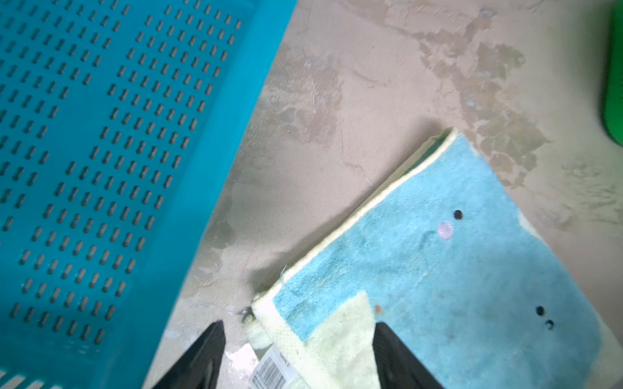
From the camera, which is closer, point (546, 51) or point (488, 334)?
point (488, 334)

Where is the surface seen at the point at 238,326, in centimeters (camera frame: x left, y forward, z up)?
(4.6, 16.4, -9.8)

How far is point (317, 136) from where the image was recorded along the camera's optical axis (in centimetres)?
19.0

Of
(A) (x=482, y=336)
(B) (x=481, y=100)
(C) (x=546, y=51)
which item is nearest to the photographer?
(A) (x=482, y=336)

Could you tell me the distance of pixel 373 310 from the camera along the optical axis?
18.0 centimetres

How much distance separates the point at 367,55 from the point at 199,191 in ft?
0.67

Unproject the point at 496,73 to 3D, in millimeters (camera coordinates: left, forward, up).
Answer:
(-208, 229, 113)

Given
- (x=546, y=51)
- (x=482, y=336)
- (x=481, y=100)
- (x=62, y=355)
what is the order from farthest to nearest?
(x=546, y=51) > (x=481, y=100) > (x=482, y=336) > (x=62, y=355)

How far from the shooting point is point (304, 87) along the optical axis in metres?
0.19

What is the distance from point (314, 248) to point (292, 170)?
62mm

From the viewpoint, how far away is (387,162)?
198mm

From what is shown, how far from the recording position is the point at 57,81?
159mm

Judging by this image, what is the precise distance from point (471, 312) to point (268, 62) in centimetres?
24.6

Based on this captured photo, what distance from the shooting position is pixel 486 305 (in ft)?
0.64

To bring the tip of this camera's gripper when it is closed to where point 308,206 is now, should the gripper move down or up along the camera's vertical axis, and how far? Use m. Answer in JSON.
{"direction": "up", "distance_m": 0.037}

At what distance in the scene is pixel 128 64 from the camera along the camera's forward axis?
16.8 cm

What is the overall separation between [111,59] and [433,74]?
28.3cm

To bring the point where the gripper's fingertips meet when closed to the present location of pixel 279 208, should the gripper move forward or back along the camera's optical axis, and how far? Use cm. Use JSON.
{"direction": "forward", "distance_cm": 8.4}

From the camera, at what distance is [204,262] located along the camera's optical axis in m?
0.17

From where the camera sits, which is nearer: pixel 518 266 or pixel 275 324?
pixel 275 324

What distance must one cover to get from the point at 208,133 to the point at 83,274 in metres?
0.16

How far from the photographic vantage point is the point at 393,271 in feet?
0.61

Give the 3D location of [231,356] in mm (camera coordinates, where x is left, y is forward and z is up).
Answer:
(50, 162, -117)

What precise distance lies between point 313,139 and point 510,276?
0.717 ft

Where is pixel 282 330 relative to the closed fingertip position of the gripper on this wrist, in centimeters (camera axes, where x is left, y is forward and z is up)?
(1.2, 6.9, -4.9)

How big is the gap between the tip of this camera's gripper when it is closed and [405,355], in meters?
0.04

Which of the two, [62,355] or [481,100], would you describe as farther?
[481,100]
